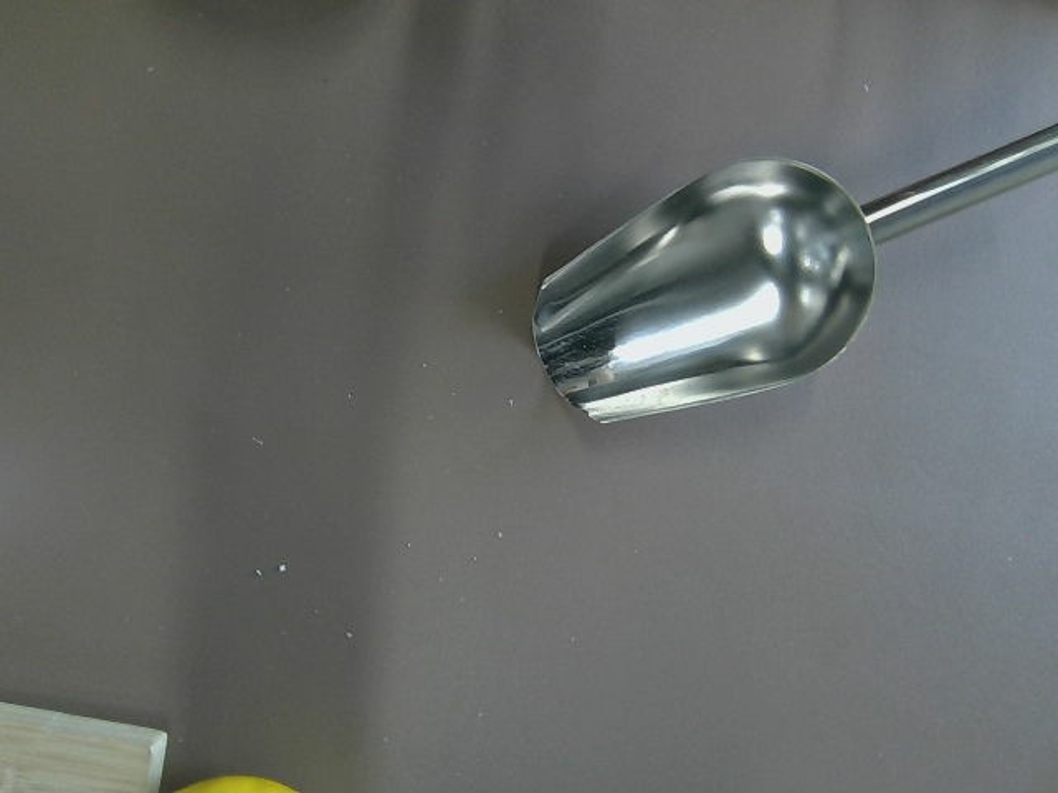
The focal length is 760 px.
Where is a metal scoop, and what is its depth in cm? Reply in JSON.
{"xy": [713, 291], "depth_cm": 34.0}
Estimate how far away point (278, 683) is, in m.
0.359
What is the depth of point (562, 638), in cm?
36.6
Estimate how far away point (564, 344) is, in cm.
34.9
